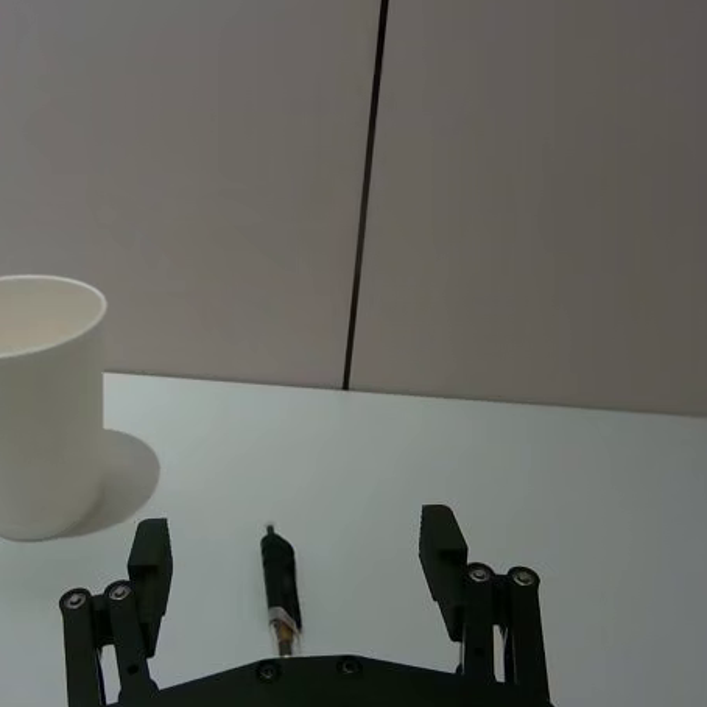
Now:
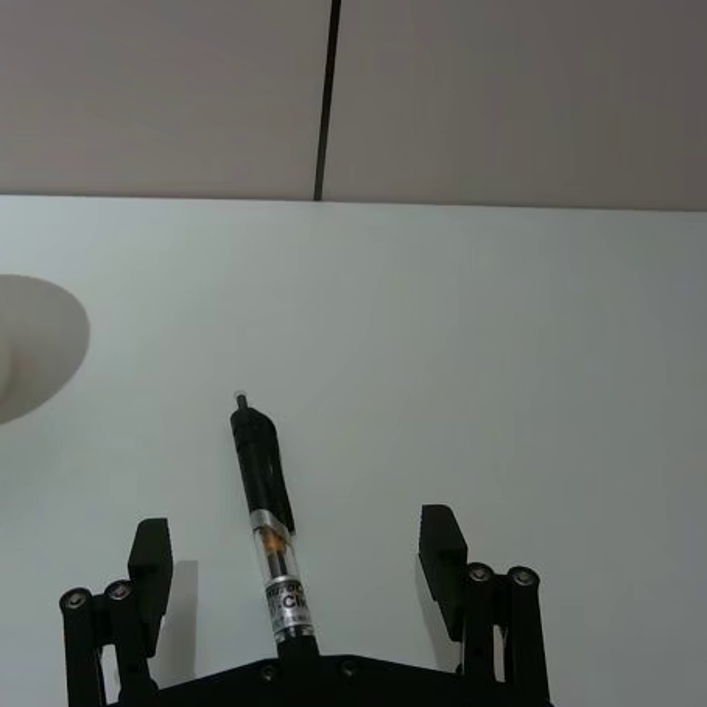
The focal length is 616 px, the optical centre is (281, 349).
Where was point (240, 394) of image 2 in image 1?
[270, 525]
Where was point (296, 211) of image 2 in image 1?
[327, 395]
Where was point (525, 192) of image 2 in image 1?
[514, 391]
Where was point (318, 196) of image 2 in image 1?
[346, 386]
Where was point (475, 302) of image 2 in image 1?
[465, 473]
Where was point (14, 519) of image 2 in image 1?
hidden
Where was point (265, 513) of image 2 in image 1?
[280, 609]
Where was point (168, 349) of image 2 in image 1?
[218, 490]
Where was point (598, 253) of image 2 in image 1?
[572, 441]
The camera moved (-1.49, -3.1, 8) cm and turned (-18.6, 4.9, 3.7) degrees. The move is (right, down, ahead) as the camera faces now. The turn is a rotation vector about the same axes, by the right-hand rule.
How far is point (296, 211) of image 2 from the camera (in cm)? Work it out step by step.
Same point in image 1: (327, 395)
Lens distortion: small
Corrected for the turn = (327, 395) rotated by (18.6, -4.9, -3.7) degrees = (271, 190)
Shift in x = 271 − 296 = -25 px
Pixels from centre = 271 − 281 = -10 px
Depth = (focal length × move right − pixels from centre × move ahead) / shift = (616 × (-1.49) − (-10) × 8) / (-25) = (-917.84 − (-80)) / (-25) = -837.84 / (-25) = 33.5 cm
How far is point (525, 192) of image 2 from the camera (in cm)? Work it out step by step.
Same point in image 1: (514, 391)
Lens distortion: small
Corrected for the turn = (514, 391) rotated by (18.6, -4.9, -3.7) degrees = (458, 175)
Shift in x = 458 − 525 = -67 px
Pixels from centre = 458 − 281 = 177 px
Depth = (focal length × move right − pixels from centre × move ahead) / shift = (616 × (-1.49) − 177 × 8) / (-67) = (-917.84 − 1416) / (-67) = -2333.84 / (-67) = 34.8 cm
